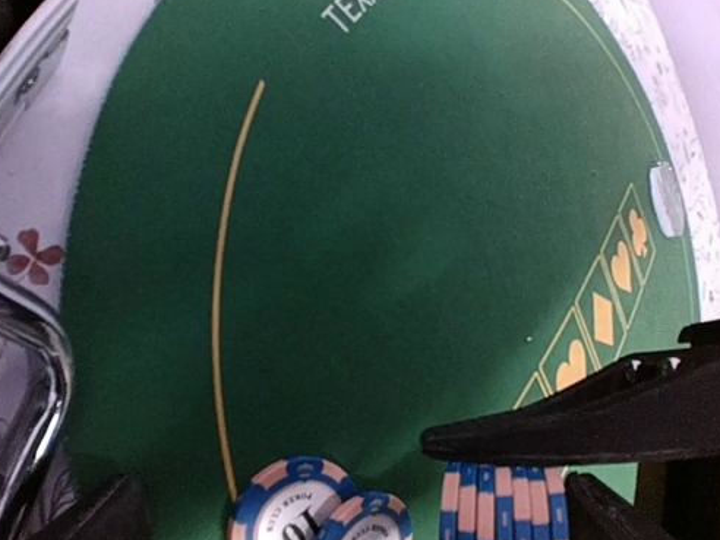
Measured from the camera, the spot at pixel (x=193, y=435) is 107mm away.
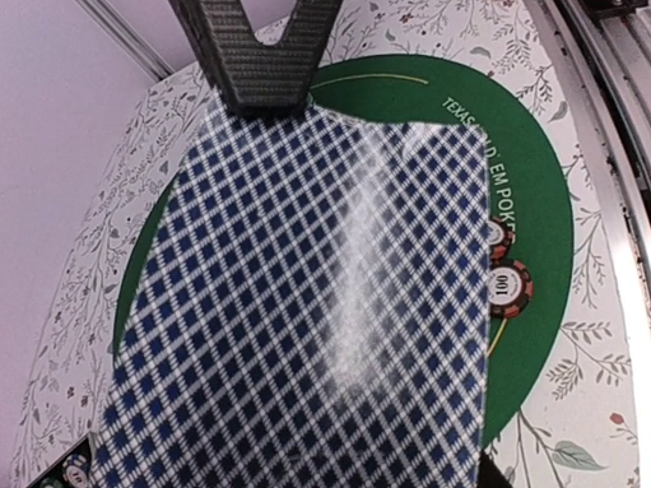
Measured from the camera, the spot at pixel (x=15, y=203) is 546mm away.
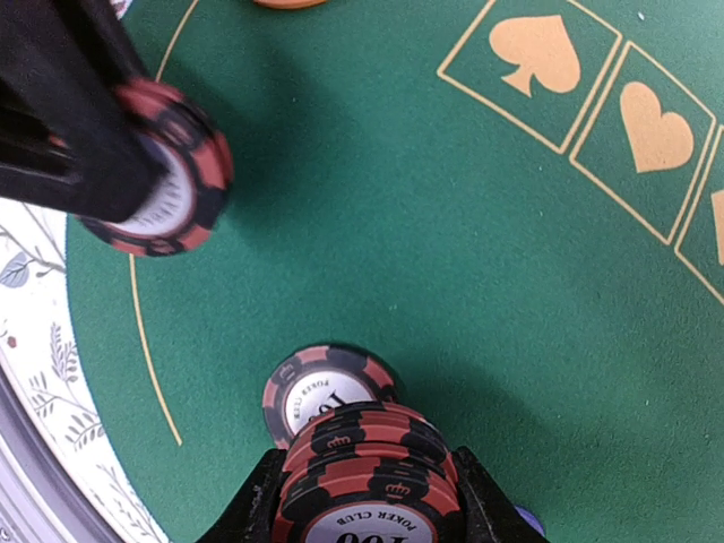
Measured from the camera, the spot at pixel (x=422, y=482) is 63mm away.
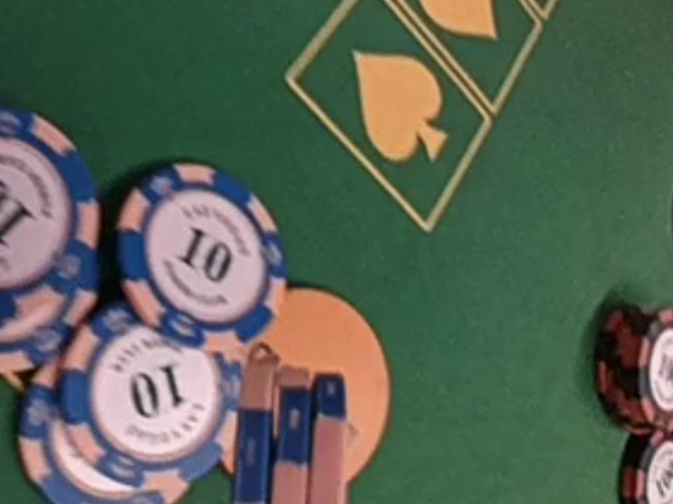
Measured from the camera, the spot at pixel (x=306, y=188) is 192mm away.
